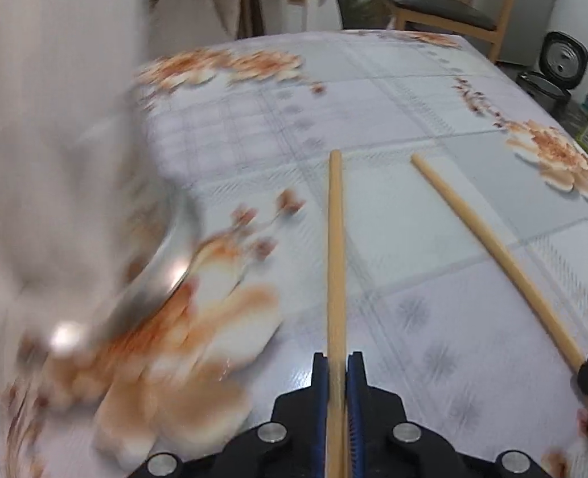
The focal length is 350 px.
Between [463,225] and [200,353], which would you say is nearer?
[200,353]

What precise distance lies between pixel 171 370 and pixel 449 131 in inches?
9.09

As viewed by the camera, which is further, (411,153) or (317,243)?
(411,153)

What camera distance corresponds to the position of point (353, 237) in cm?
16.6

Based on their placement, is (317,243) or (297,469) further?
(317,243)

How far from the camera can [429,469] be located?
57 mm

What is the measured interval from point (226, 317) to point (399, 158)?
0.140 metres

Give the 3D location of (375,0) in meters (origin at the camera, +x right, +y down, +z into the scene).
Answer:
(0.361, -1.214, 1.428)

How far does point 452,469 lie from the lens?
5.6 centimetres

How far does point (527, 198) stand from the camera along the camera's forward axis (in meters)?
0.185

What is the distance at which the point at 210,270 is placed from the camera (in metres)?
0.156

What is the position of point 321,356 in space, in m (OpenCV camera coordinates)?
(0.009, 0.042, 0.120)

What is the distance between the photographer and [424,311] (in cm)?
13.9

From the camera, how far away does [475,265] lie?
0.503 ft

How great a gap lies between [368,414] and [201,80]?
294mm

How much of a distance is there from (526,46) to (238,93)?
208.7 centimetres

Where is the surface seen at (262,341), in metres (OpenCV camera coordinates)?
(-0.013, 0.040, 0.133)

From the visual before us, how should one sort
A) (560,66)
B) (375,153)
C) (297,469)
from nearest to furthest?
(297,469)
(375,153)
(560,66)

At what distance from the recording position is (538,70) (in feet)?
5.029

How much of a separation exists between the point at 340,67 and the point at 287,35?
109 mm

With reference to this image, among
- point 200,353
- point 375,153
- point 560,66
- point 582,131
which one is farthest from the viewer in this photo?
point 560,66

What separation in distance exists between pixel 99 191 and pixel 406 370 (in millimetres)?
122

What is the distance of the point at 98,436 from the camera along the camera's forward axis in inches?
4.22
